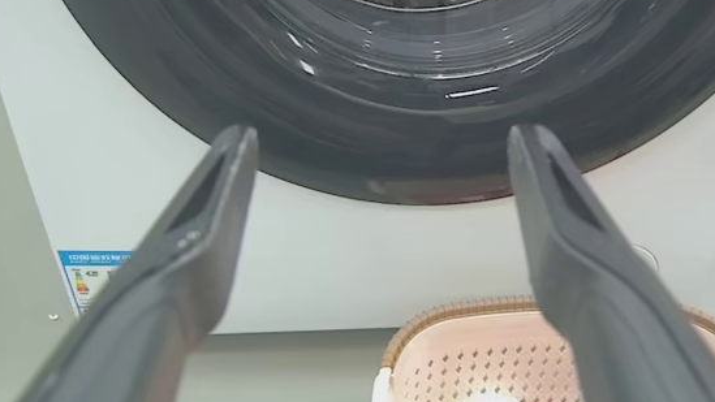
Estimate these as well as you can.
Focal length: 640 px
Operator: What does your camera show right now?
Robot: It shows your two grey gripper fingers in front of a white appliance with a large round dark door, with part of a pink basket below.
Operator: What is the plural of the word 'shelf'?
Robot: Shelves
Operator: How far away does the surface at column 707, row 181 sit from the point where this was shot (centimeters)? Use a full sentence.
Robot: The scene depth at the surface at column 707, row 181 is 52.0 centimetres.
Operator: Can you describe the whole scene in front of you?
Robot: A white front-loading machine, which looks like a washer or dryer, fills most of the view, with its big dark round door at the top and a blue-topped label at the lower left. Below it on the right is a pale pink basket with small holes and a tan woven-looking rim. Your two grey gripper fingers reach in from the bottom corners.
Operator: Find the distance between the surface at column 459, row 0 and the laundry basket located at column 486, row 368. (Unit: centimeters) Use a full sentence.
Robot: The distance separating the surface at column 459, row 0 and the laundry basket located at column 486, row 368 is roughly 29.6 centimetres.
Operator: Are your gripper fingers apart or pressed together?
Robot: Apart
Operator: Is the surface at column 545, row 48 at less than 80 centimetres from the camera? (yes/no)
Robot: yes
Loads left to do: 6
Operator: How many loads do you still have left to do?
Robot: You have 6 loads left to do.
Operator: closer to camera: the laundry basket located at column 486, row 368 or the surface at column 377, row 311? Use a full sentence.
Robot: Comparing the laundry basket located at column 486, row 368 with the surface at column 377, row 311, the nearer to the camera is the laundry basket located at column 486, row 368.
